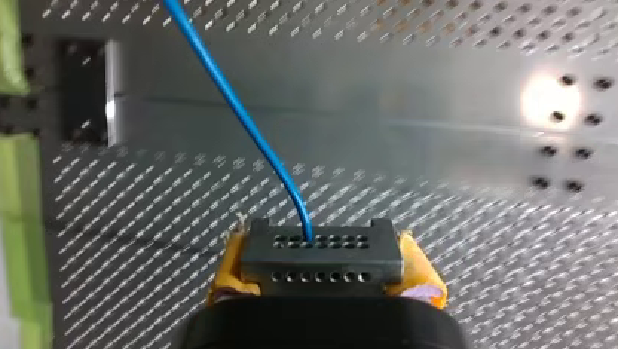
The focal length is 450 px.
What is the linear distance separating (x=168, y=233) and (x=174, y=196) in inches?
1.67

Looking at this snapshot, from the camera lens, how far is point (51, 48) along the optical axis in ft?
1.437

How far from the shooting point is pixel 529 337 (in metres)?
0.450

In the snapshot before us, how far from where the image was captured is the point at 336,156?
1.409 ft

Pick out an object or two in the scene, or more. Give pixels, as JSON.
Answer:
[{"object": "cable", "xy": [235, 109]}]

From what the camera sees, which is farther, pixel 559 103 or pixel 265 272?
pixel 559 103

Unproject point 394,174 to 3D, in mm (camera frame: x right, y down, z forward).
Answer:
(82, 0, 427)

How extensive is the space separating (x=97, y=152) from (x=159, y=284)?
0.154 m

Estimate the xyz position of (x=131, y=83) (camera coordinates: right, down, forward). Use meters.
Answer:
(-0.171, -0.087, 0.438)

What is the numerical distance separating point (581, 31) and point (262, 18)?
10.73 inches

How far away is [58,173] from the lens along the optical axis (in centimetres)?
47.0

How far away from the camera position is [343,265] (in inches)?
4.23

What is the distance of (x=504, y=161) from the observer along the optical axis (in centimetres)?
41.1

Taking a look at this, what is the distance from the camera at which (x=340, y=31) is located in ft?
1.315

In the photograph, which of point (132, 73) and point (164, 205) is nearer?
point (132, 73)

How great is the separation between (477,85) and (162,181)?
31.6 cm

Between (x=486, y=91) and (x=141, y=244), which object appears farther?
(x=141, y=244)

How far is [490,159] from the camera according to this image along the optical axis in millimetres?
412
